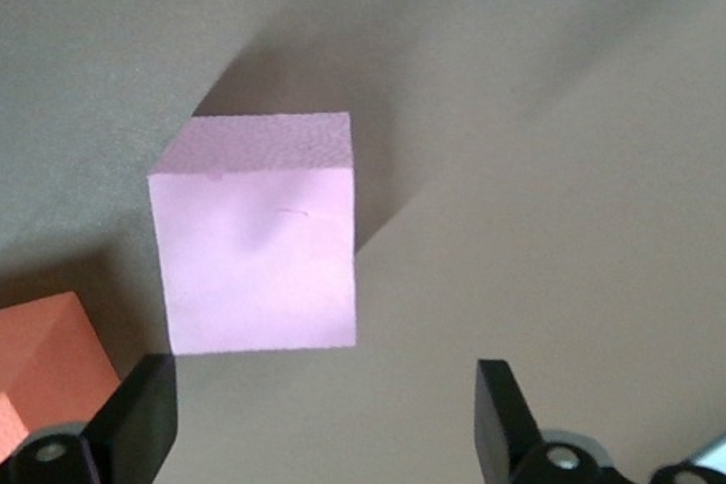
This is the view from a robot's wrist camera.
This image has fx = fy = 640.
From the wrist camera view, how far is the orange block seen at 2,375 from the fingertips? Answer in meters. 0.124 m.
The gripper must shift which way to line up with the pink block seen at 252,193, left or right? Left.
Vertical offset of the pink block seen at 252,193 w.r.t. gripper axis, gripper frame. Answer in meters. 0.050 m up.
How far forward along the gripper's axis does the pink block seen at 252,193 sit relative to the gripper's fingertips? Answer in meters. 0.030 m.
